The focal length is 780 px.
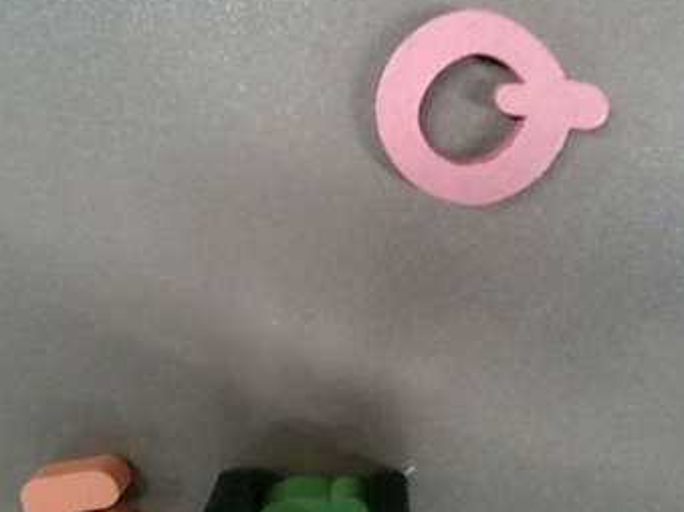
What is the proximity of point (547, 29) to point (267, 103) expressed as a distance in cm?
5.1

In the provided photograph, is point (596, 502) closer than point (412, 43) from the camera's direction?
No

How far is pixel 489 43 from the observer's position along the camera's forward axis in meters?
0.13

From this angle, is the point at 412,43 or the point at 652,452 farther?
the point at 652,452

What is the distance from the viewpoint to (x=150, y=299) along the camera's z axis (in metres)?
0.15

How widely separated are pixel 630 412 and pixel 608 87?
62mm

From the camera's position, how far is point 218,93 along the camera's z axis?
143 millimetres

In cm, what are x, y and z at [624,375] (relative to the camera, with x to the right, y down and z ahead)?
(5.4, 2.3, 14.8)

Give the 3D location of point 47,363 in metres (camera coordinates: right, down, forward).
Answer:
(-0.059, 0.021, 0.157)

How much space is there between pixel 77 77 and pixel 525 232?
0.09 metres

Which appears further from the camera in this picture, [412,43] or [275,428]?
[275,428]

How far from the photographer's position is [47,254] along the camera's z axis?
0.498 ft

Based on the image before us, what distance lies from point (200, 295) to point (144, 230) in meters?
0.02

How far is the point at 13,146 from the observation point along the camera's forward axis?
14.8 cm

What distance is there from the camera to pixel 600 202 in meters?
0.14

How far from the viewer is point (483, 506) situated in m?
0.16

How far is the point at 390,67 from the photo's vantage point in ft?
0.43

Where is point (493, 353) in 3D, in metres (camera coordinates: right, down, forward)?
(0.029, 0.019, 0.149)

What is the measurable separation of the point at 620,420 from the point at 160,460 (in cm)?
9.2

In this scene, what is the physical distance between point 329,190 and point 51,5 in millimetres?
60

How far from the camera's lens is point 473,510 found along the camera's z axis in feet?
0.51
